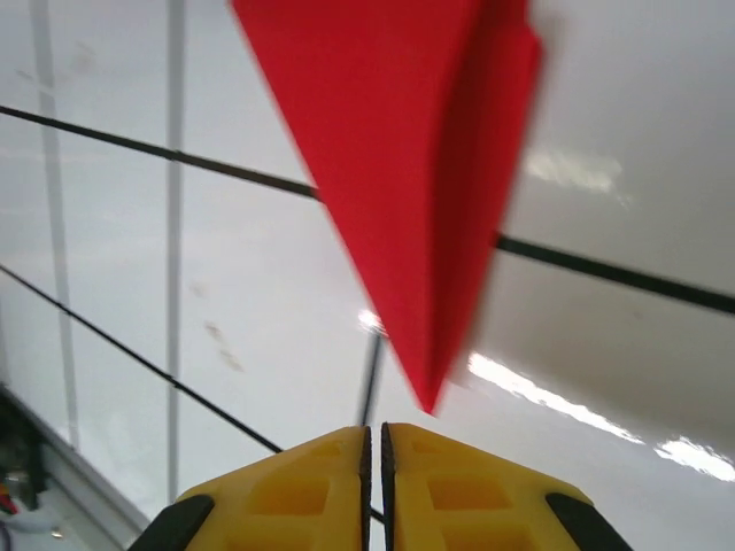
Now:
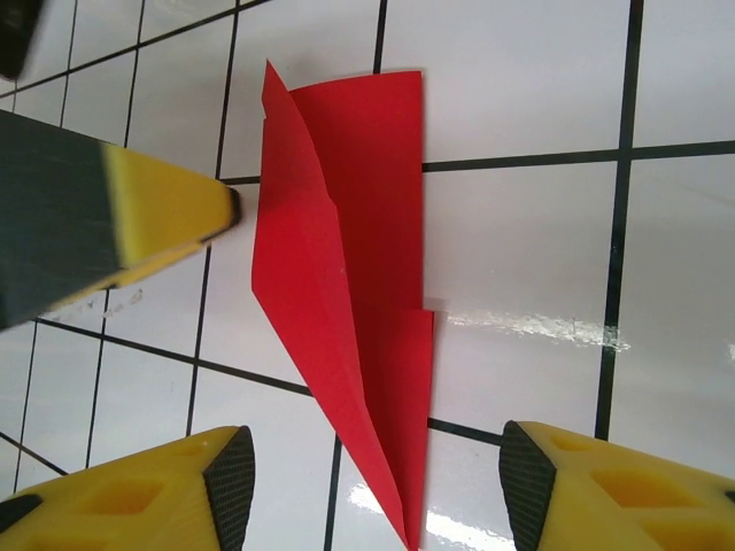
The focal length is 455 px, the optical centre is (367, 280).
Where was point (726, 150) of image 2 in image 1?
out of view
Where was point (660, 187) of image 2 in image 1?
out of view
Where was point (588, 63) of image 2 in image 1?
out of view
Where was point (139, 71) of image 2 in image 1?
out of view
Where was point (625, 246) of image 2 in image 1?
out of view
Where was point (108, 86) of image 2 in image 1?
out of view
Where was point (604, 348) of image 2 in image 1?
out of view
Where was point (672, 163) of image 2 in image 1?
out of view
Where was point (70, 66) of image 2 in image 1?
out of view
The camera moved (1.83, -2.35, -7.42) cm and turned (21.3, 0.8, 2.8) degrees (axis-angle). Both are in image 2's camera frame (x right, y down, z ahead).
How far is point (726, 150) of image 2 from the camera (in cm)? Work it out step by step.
Same point in image 1: out of view, so can't triangulate
Estimated depth ≈ 13.2 cm
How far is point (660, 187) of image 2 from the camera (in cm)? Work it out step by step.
Same point in image 1: out of view, so can't triangulate
Estimated depth ≈ 14.0 cm
